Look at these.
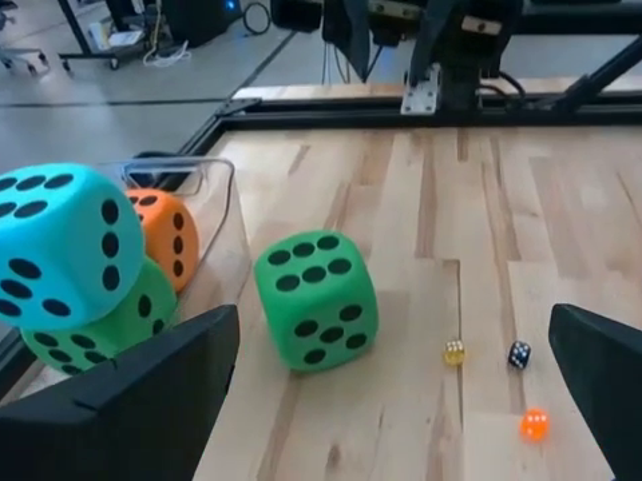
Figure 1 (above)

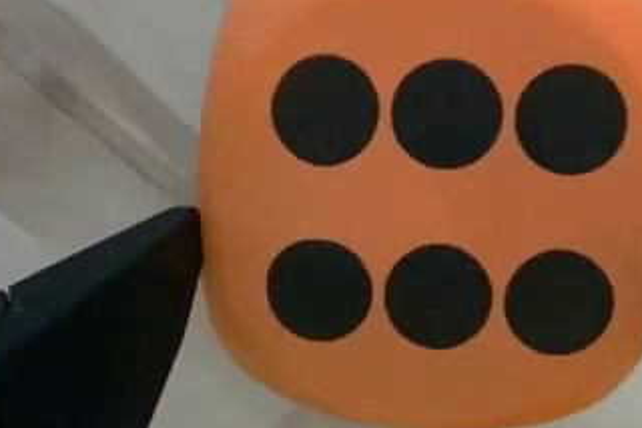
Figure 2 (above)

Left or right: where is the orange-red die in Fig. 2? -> right
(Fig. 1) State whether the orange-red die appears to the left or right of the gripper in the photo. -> left
